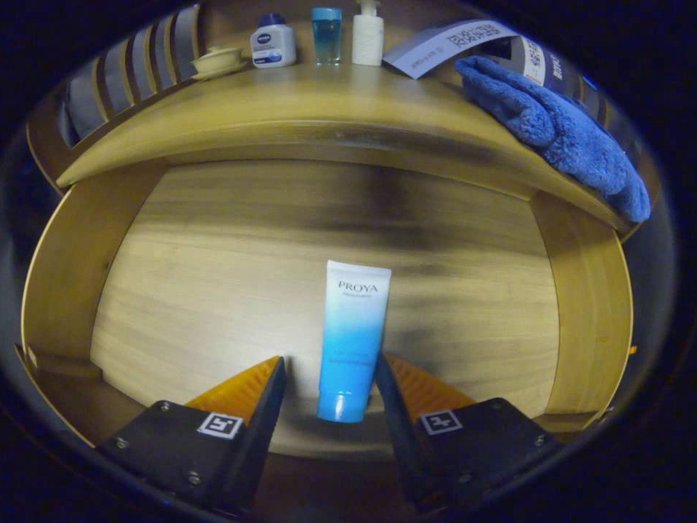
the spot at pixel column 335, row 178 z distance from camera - 227mm
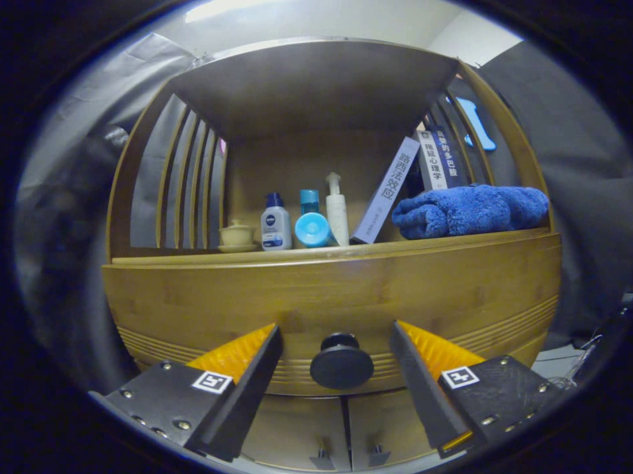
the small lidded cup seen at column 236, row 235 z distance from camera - 432mm
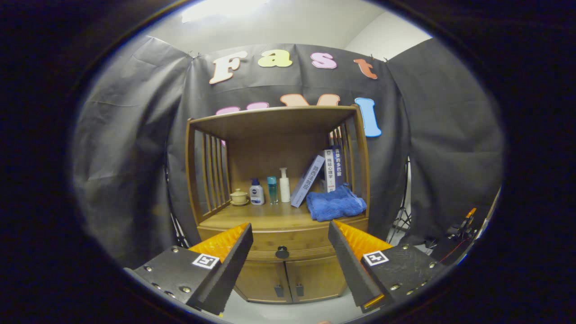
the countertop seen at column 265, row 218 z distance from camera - 472mm
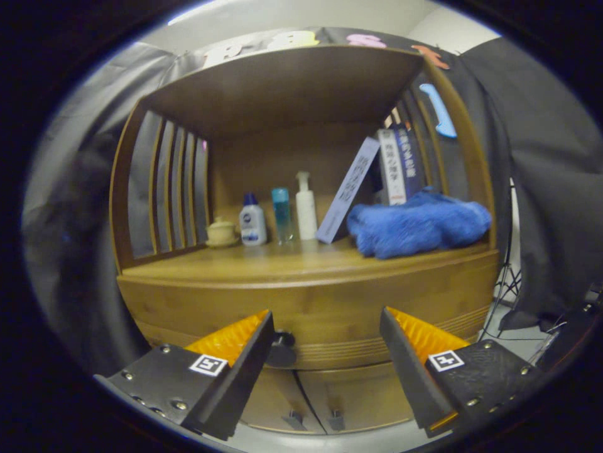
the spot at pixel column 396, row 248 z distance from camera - 192mm
